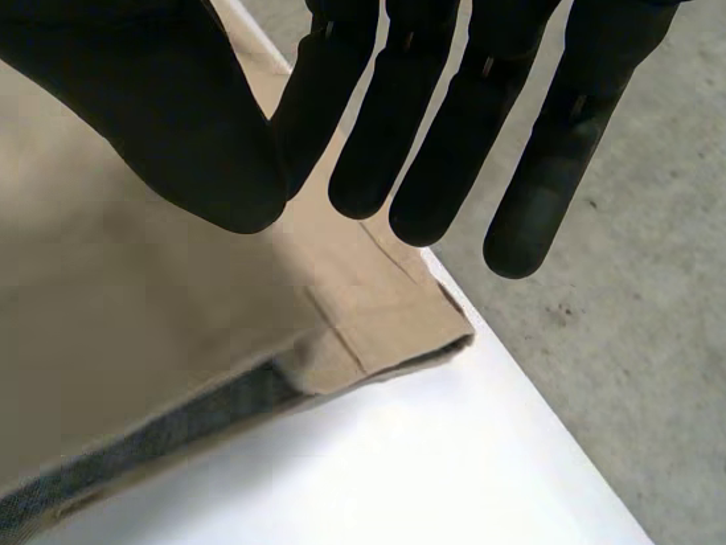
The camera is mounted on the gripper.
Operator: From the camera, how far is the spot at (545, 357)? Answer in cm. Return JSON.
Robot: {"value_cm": 57.8}
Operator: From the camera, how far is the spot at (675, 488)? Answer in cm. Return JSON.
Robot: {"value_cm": 52.7}
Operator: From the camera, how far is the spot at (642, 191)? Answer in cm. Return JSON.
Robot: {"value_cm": 52.8}
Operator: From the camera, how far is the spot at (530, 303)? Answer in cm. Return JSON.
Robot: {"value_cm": 58.3}
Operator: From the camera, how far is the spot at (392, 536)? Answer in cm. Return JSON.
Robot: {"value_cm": 22.9}
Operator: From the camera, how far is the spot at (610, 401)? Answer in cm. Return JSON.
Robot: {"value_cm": 55.1}
